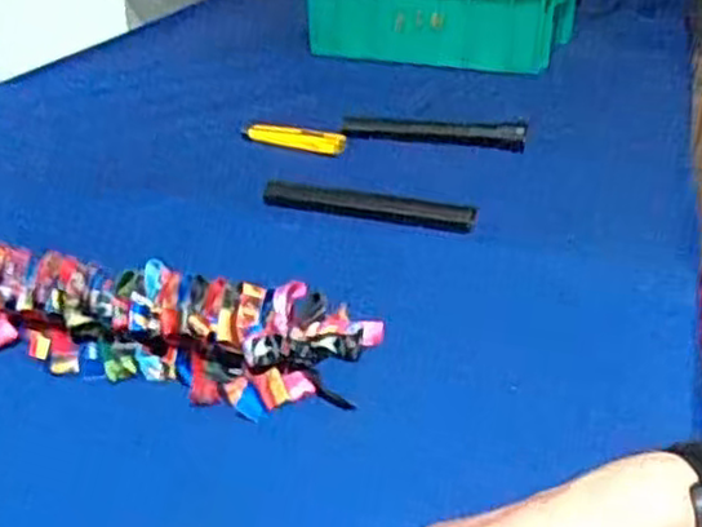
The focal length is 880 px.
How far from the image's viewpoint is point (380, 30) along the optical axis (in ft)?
4.766

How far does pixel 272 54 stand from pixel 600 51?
0.576 m

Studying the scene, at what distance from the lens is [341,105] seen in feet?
4.927

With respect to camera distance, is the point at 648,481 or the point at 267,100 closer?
the point at 648,481

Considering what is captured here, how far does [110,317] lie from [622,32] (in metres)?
1.249

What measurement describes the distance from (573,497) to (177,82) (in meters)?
1.109

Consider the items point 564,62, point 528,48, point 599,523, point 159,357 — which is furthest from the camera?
point 564,62

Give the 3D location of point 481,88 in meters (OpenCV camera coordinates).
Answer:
(0.217, -0.290, 1.477)

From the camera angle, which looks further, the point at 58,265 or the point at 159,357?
the point at 58,265

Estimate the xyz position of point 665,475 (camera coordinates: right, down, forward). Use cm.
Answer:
(13.9, 9.4, 39.0)

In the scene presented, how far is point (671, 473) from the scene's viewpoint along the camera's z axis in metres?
0.390

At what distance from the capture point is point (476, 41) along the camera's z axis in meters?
1.416

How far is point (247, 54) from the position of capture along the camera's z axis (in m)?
1.488

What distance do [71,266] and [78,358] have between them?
115 millimetres

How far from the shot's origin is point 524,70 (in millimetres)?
1463

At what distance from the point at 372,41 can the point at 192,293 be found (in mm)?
866

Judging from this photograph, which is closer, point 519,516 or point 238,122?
point 519,516

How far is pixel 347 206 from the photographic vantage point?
89.9 centimetres

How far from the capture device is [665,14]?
5.444ft

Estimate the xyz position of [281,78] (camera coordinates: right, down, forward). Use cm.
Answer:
(-11.7, -31.2, 150.1)

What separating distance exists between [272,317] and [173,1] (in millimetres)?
1671

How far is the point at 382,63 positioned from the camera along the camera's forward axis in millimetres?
1479

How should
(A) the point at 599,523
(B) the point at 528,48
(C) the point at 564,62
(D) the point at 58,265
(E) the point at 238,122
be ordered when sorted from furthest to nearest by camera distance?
(C) the point at 564,62
(B) the point at 528,48
(E) the point at 238,122
(D) the point at 58,265
(A) the point at 599,523
